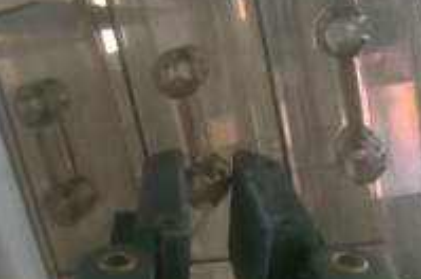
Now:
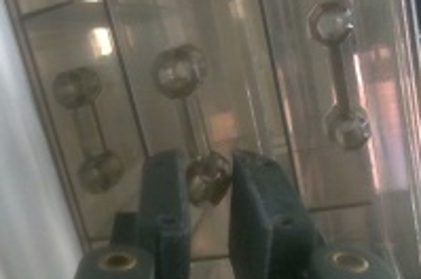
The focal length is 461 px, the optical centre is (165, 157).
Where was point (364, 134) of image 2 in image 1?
[380, 164]
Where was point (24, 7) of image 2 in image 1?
out of view
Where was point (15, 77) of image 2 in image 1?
out of view
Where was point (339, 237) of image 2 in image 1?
out of view
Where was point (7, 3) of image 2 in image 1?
out of view
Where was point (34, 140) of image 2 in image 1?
out of view
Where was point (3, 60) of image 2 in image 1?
out of view
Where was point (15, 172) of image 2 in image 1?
out of view
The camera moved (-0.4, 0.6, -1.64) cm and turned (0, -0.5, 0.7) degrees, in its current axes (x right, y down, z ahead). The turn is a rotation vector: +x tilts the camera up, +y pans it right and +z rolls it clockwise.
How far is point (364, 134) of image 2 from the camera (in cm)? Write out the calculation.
Same point in image 1: (380, 164)
Lens distortion: small
Corrected for the turn = (380, 164) rotated by (0, 0.5, -0.7) degrees = (385, 161)
Parallax in y = 161 − 134 = 27 px
Pixels from centre = 161 − 157 = 4 px
Depth = (focal length × move down − pixels from centre × move ahead) ÷ parallax = (461 × 0.6 − 4 × (-1.64)) ÷ 27 = (276.6 − (-6.56)) ÷ 27 = 283.16 ÷ 27 = 10.5 cm
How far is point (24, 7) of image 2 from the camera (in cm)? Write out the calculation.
Same point in image 1: out of view, so can't triangulate
Depth by eye ≈ 13.3 cm
